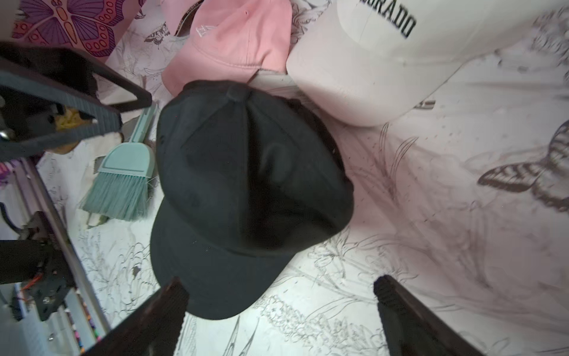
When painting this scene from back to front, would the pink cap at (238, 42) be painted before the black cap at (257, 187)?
yes
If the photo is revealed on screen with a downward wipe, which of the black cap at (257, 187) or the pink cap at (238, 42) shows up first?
the pink cap
